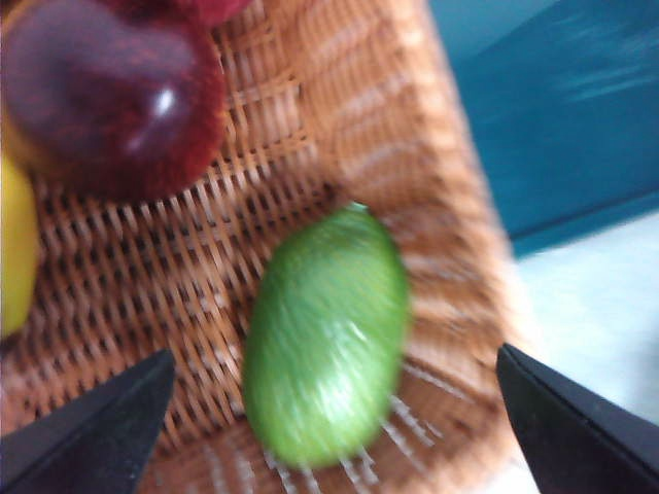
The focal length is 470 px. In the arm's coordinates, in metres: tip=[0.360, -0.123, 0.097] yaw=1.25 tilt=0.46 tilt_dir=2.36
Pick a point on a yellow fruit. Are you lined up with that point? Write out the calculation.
Yellow fruit: pixel (13, 253)
Going straight down, the gripper lands at: (325, 347)
Gap right in the picture ≈ -0.092 m
Gap up in the picture ≈ 0.029 m
Picture right, in the arm's axes = (cos(yaw), sin(yaw)) = (cos(1.25), sin(1.25)) = (0.315, 0.949)
Picture up, in the arm's axes = (-sin(yaw), cos(yaw)) = (-0.949, 0.315)
Move = gap right × picture right + gap up × picture up = -0.092 × (0.315, 0.949) + 0.029 × (-0.949, 0.315) = (-0.057, -0.078) m
Target = tip + move = (0.360, -0.123) + (-0.057, -0.078) = (0.303, -0.201) m
Distance to move = √((-0.057)² + (-0.078)²) = 0.097 m
Lined up (within 0.02 m)? 0.097 ≥ 0.02, so no
